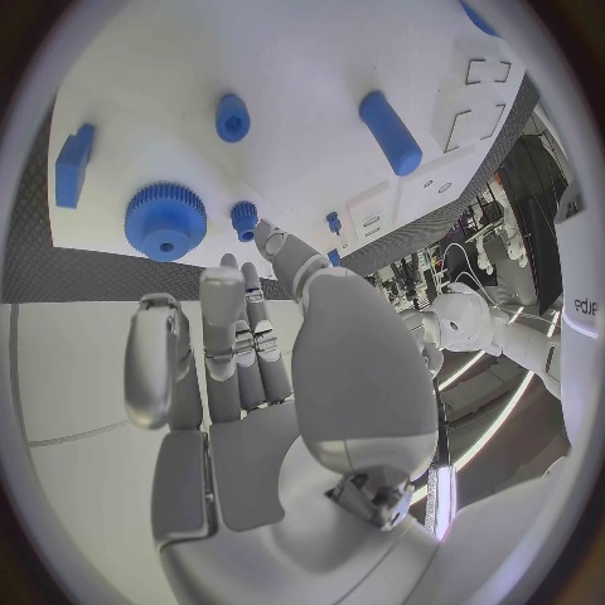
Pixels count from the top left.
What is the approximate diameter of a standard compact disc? 12 centimetres
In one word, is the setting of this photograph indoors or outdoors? Indoors
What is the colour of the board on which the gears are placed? White
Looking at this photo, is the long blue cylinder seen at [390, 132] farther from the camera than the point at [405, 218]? no
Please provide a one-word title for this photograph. Robotics
